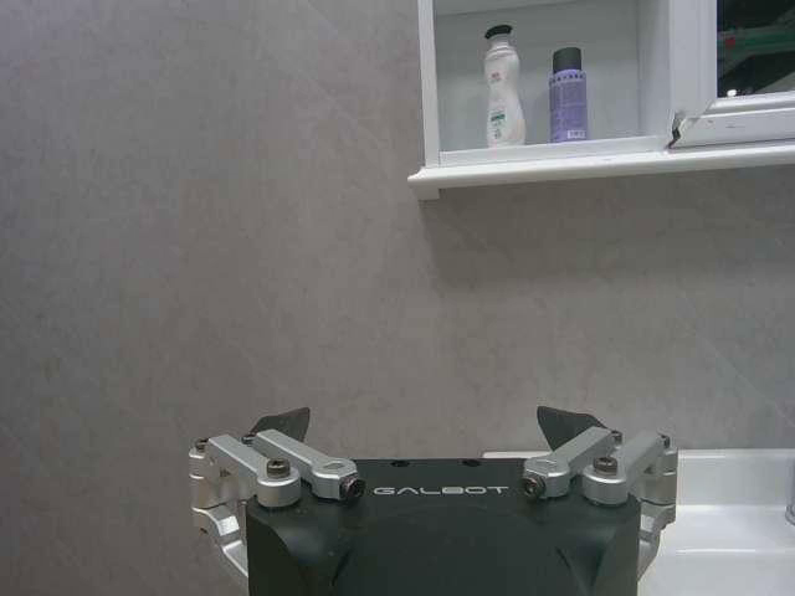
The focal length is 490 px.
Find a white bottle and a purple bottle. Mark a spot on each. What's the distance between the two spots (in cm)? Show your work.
White bottle: at (506, 129), depth ≈ 58.0 cm
Purple bottle: at (567, 81), depth ≈ 58.7 cm
Offset across the image ≈ 9.8 cm
Depth offset = 58.7 − 58.0 = 0.7 cm
Total distance = √(offset across the image² + depth offset²) = √(9.8² + 0.7²) = 9.8 cm
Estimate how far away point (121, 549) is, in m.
0.795
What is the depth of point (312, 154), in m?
0.699
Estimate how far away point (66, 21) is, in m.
0.729
